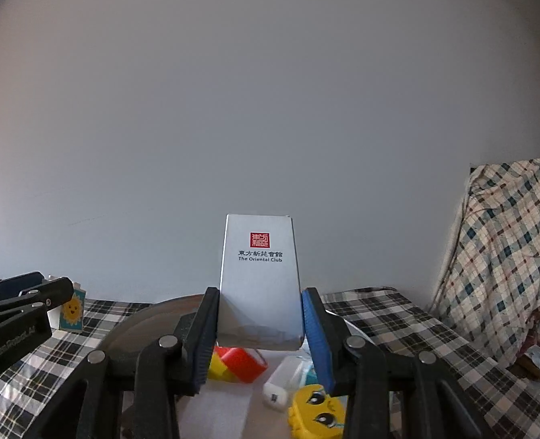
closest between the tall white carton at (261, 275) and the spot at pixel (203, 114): The tall white carton at (261, 275)
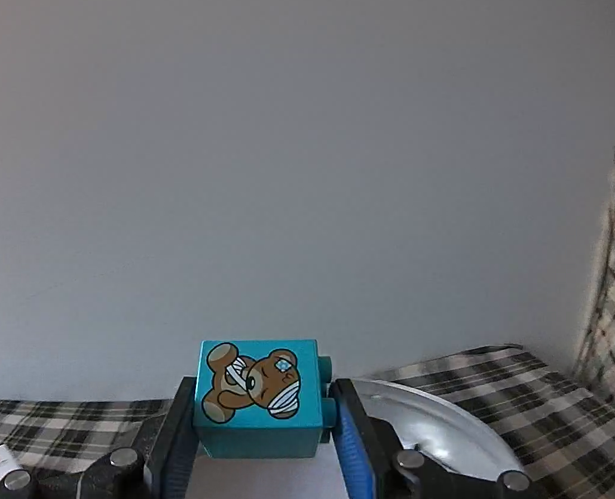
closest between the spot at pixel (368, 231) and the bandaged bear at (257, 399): The bandaged bear at (257, 399)
